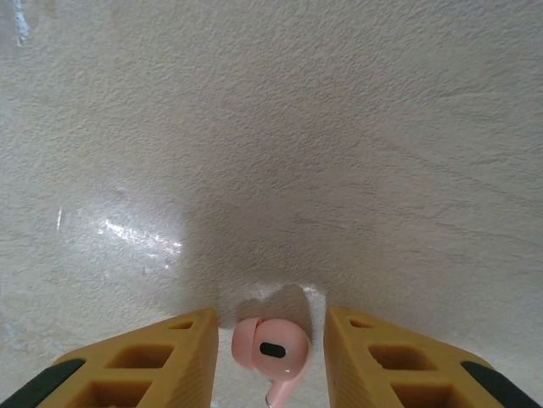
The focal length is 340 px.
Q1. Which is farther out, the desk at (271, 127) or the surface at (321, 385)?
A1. The surface at (321, 385).

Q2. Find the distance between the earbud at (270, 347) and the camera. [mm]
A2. ~89mm.

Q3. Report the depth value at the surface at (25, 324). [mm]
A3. ~108mm.

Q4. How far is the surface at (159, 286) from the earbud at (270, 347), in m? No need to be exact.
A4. ~0.04m.

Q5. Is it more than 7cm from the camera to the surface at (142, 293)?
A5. Yes.

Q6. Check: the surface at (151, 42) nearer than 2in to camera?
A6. No.

